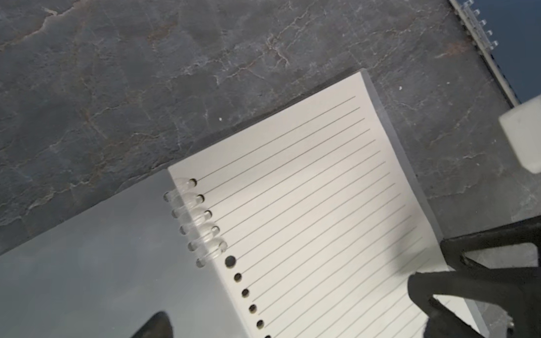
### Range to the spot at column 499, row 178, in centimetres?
About 25.9 centimetres from the camera.

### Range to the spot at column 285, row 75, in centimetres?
About 22.0 centimetres from the camera.

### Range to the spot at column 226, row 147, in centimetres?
About 20.8 centimetres from the camera.

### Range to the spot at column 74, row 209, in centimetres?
About 18.9 centimetres from the camera.

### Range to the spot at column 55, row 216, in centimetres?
About 18.7 centimetres from the camera.

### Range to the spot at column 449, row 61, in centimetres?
About 25.4 centimetres from the camera.

